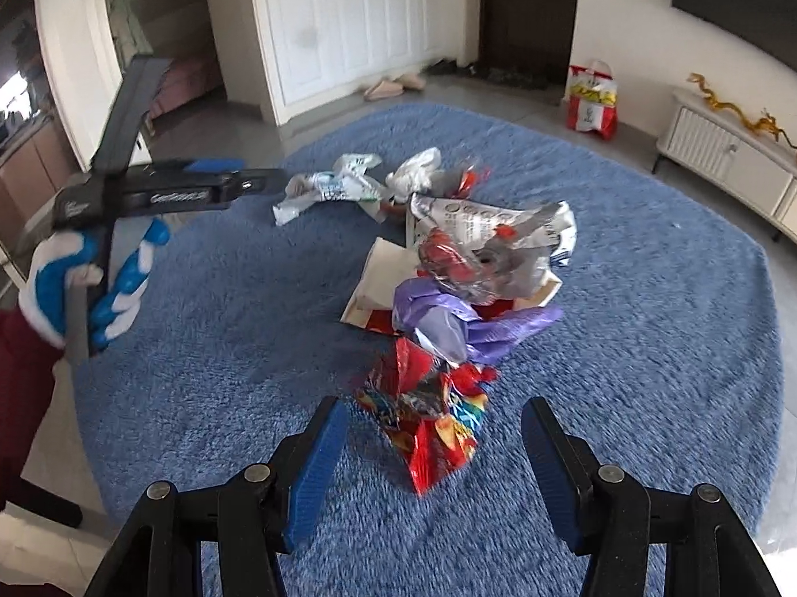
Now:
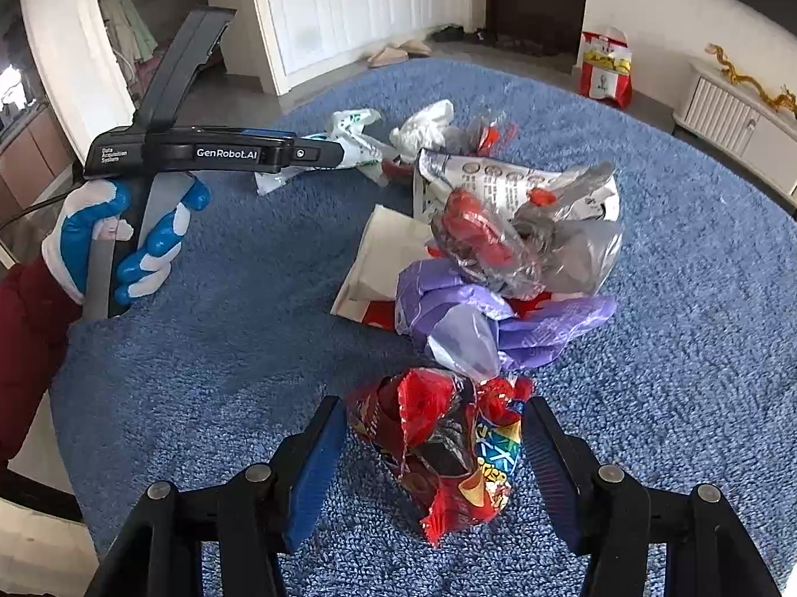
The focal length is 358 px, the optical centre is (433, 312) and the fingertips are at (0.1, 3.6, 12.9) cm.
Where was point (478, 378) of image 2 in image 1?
[452, 361]
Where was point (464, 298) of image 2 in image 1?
[440, 302]
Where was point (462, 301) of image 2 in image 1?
[439, 304]
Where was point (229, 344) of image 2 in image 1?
[256, 345]
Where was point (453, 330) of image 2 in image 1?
[433, 325]
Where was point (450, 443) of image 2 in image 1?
[431, 408]
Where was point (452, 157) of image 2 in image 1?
[437, 199]
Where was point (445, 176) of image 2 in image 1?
[431, 215]
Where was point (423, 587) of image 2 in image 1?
[412, 532]
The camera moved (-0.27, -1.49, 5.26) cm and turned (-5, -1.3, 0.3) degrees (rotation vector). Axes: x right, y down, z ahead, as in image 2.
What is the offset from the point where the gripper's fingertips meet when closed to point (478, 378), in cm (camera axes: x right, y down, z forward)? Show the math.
Same point in image 1: (452, 361)
Lens distortion: small
Corrected for the turn = (452, 361) rotated by (5, 1.3, -0.3) degrees = (460, 329)
Parallax in y = 329 - 378 = -49 px
Pixels from centre = 329 - 312 = 17 px
Depth = (focal length * move down - pixels from centre * move ahead) / parallax = (358 * (-1.49) - 17 * 5.26) / (-49) = (-533.42 - 89.42) / (-49) = -622.84 / (-49) = 12.7 cm
Right of the camera = (x - centre x) * depth / focal length = (478 - 433) * 12.7 / 358 = 1.6 cm
Down from the camera = (y - centre y) * depth / focal length = (378 - 312) * 12.7 / 358 = 2.3 cm
Offset = (right, down, depth) - fingertips = (1.6, 2.3, 12.7) - (0.1, 3.6, 12.9) = (1.5, -1.3, -0.2) cm
Between the fingers? maybe
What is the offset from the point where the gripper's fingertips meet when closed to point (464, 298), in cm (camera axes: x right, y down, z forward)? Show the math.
Same point in image 1: (440, 302)
Lens distortion: small
Corrected for the turn = (440, 302) rotated by (5, 1.3, -0.3) degrees = (448, 271)
Parallax in y = 271 - 298 = -27 px
Pixels from centre = 271 - 312 = -41 px
Depth = (focal length * move down - pixels from centre * move ahead) / parallax = (358 * (-1.49) - (-41) * 5.26) / (-27) = (-533.42 - (-215.66)) / (-27) = -317.76 / (-27) = 11.8 cm
Right of the camera = (x - centre x) * depth / focal length = (464 - 433) * 11.8 / 358 = 1.0 cm
Down from the camera = (y - centre y) * depth / focal length = (298 - 312) * 11.8 / 358 = -0.5 cm
Offset = (right, down, depth) - fingertips = (1.0, -0.5, 11.8) - (0.1, 3.6, 12.9) = (0.9, -4.1, -1.1) cm
Between the fingers? no
